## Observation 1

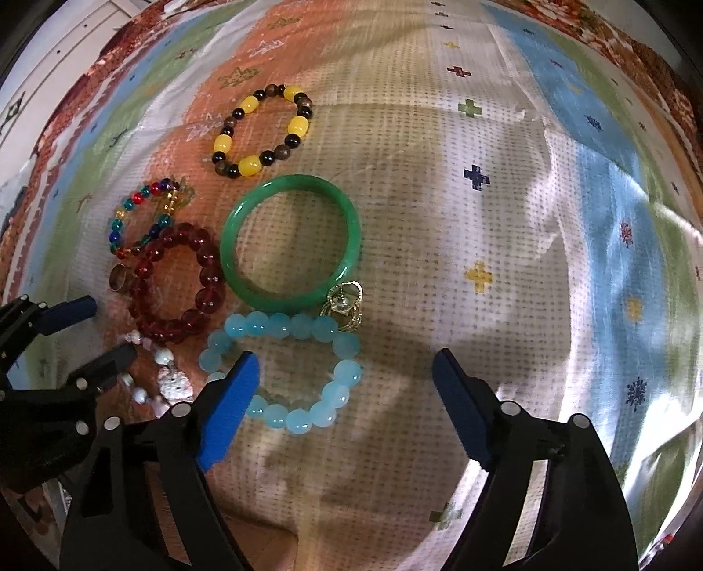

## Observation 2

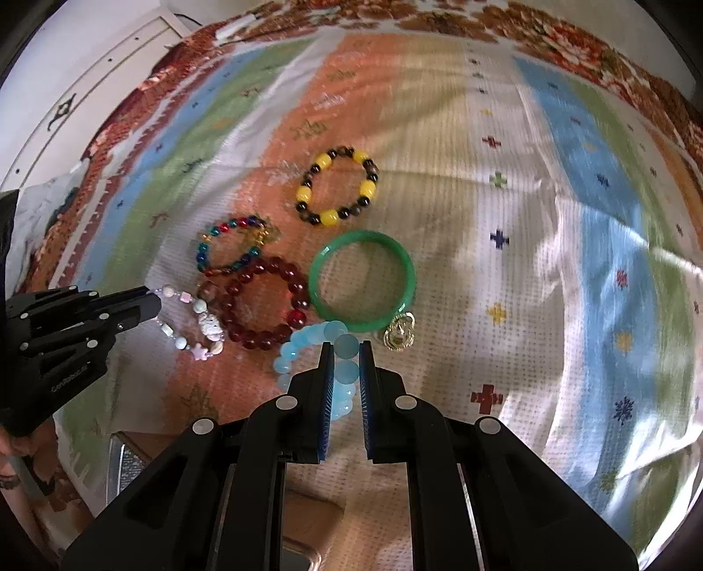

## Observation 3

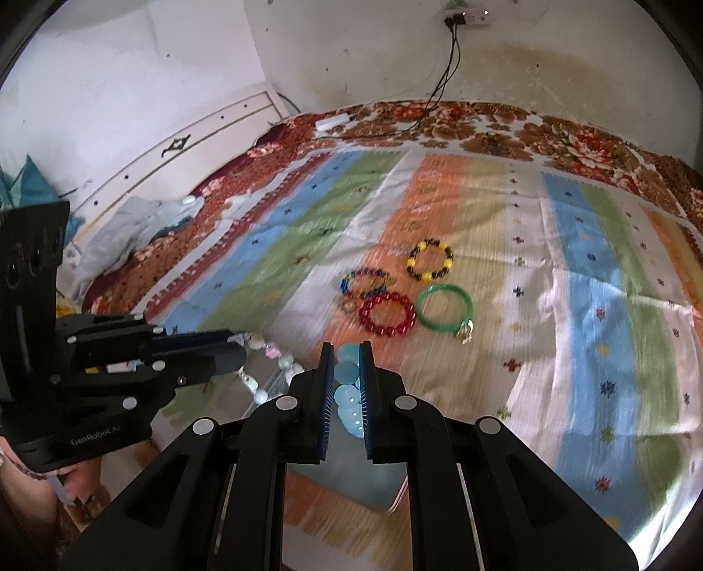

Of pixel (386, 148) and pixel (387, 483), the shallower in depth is pixel (387, 483).
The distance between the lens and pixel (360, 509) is 177 millimeters.
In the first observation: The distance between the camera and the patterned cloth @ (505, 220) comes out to 121 millimeters.
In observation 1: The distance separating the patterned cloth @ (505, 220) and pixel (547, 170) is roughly 55 millimeters.
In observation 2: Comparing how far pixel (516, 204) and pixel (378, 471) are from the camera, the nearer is pixel (378, 471).
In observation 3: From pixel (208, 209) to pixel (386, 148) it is 551 millimeters.
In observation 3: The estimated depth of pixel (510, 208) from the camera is 430 millimeters.
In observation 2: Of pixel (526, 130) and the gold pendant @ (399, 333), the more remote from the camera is pixel (526, 130).
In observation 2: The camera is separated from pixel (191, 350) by 182 millimeters.
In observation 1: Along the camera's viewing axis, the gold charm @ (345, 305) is 119 millimeters out.
